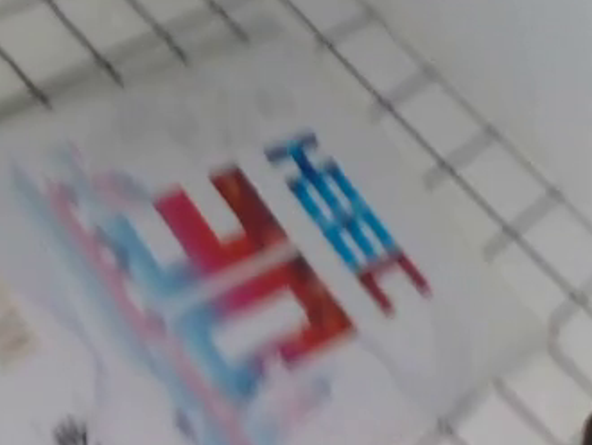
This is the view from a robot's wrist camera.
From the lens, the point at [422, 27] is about 581 millimeters away.
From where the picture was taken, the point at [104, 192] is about 462 millimeters away.
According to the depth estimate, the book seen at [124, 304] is 439 millimeters from the camera.
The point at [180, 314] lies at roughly 447 millimeters from the camera.
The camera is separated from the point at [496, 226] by 550 millimeters.
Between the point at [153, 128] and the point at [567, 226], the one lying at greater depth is the point at [567, 226].
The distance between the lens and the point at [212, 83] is 519 millimeters.
